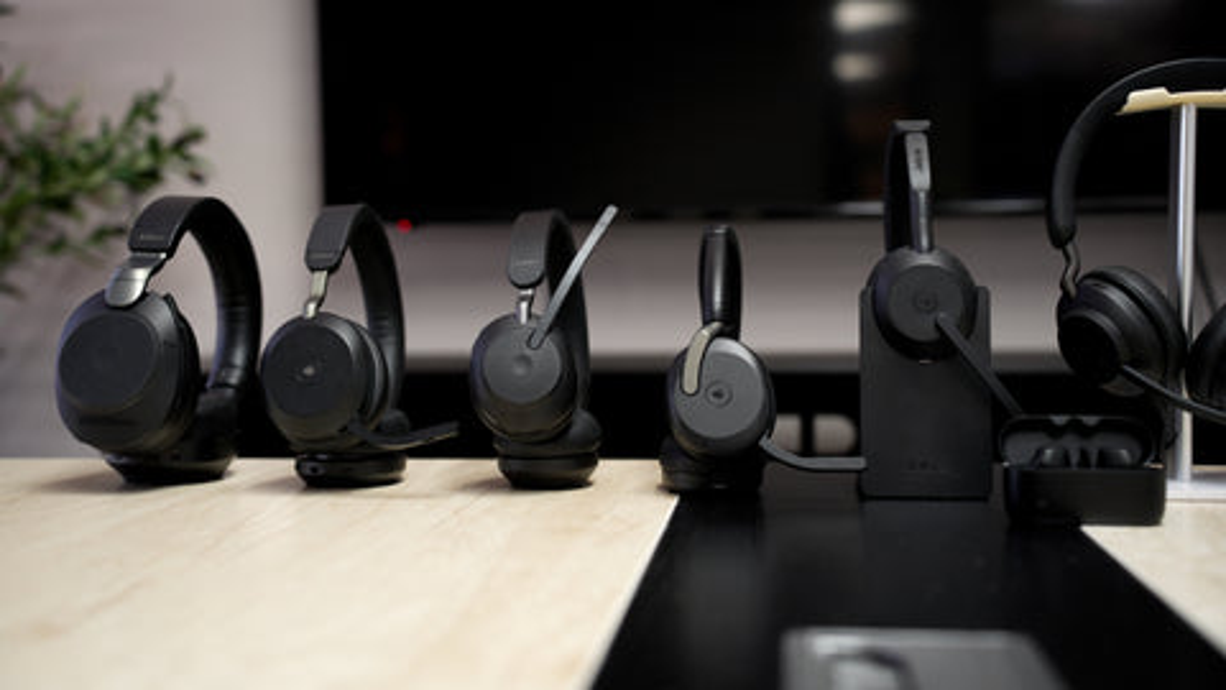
Measured point to point, the headphone headband at (x=369, y=274) and the black earbud case at (x=1081, y=471) are 19 inches apart.
Measured point to point, the black over-ear headphone at (x=162, y=353) and the charging stand at (x=923, y=417) are 18 inches apart.
Measured point to point, pixel (x=969, y=458) and pixel (x=1125, y=295) are 5 inches apart.
Measured point to point, pixel (x=703, y=468) and pixel (x=295, y=384) are 10 inches apart.
Of the headphone headband at (x=369, y=274) and the black earbud case at (x=1081, y=471), the one sitting further away is the headphone headband.
The black over-ear headphone at (x=162, y=353) sits 35 inches from the camera.
Along the camera's viewing axis, the charging stand at (x=923, y=417) is 34 inches out.
The estimated depth of pixel (x=703, y=468) from the camera is 34 inches.
